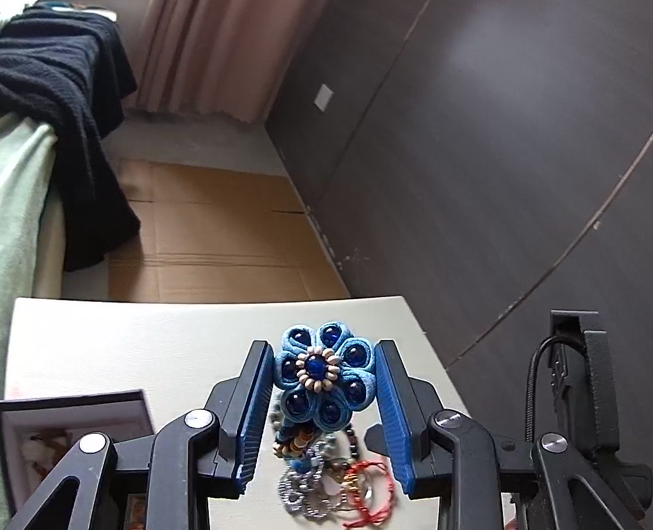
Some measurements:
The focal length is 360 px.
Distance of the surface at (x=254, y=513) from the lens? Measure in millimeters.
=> The surface at (x=254, y=513) sits about 213 millimeters away.
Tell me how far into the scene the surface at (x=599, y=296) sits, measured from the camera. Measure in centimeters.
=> The surface at (x=599, y=296) sits about 50.1 centimeters away.
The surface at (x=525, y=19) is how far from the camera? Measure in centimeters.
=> That's 57.5 centimeters.
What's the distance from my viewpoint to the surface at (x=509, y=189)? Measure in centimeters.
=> Roughly 66.1 centimeters from the viewpoint.
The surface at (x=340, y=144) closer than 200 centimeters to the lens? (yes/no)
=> Yes.
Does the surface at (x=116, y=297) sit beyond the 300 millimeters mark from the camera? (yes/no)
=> Yes.
